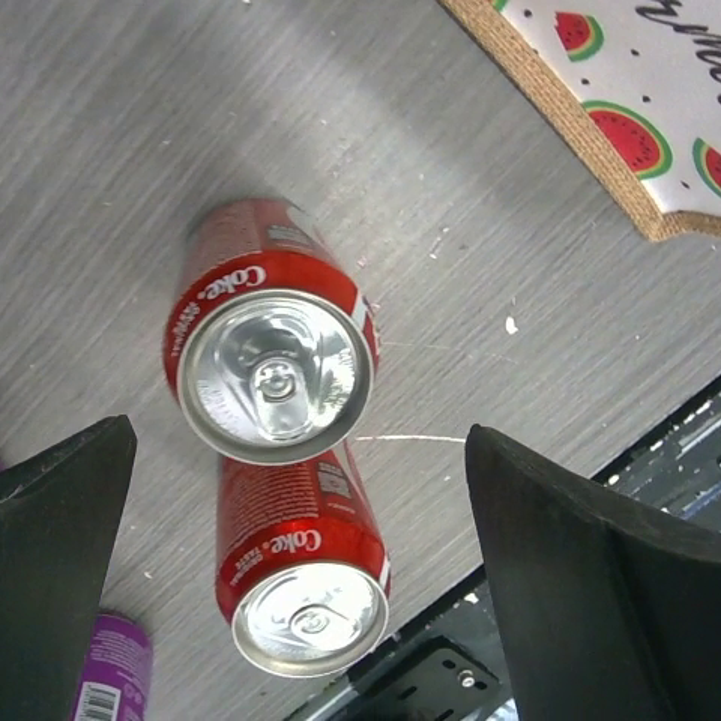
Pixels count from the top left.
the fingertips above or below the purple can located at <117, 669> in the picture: above
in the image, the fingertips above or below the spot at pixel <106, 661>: above
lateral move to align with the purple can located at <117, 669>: 10 centimetres left
